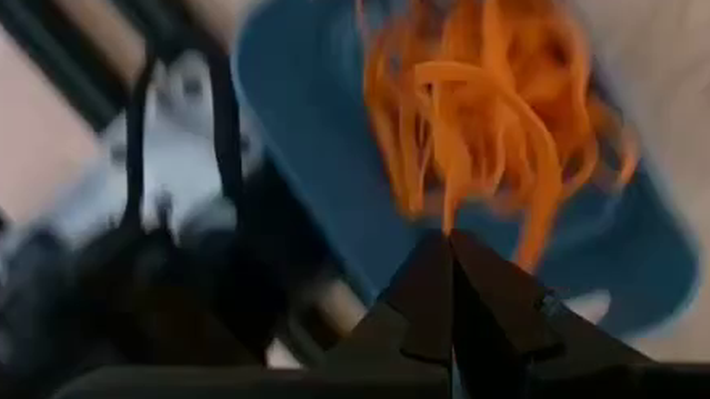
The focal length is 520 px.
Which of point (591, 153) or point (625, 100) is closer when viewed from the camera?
point (591, 153)

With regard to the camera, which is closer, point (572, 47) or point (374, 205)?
point (572, 47)

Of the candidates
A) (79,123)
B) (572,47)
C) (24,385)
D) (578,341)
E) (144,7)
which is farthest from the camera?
(79,123)

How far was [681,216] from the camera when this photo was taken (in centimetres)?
20.3

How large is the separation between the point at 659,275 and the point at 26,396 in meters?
0.178

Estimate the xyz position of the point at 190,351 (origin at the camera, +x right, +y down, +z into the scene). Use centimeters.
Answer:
(-3.9, 3.7, 13.1)

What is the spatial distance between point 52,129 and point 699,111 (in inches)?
11.92

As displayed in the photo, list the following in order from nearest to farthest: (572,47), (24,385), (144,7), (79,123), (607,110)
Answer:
(24,385)
(572,47)
(607,110)
(144,7)
(79,123)

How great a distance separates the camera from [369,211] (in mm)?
210

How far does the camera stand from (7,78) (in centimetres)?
27.3

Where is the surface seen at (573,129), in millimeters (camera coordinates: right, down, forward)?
(73, -23, 167)

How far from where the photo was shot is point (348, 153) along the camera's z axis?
210 mm

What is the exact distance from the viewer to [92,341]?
0.368 ft

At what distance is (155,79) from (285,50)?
0.230 ft

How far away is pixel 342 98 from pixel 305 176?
44 mm

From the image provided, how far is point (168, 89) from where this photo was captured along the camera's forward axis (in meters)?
0.223

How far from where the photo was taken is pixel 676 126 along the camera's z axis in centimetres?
18.9

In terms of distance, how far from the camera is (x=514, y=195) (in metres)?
0.188

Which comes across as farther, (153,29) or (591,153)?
(153,29)

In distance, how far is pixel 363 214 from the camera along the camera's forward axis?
0.206m

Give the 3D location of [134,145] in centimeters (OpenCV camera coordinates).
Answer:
(-9.0, -2.2, 22.0)

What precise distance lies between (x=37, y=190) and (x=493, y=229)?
0.819ft

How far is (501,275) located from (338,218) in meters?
0.119
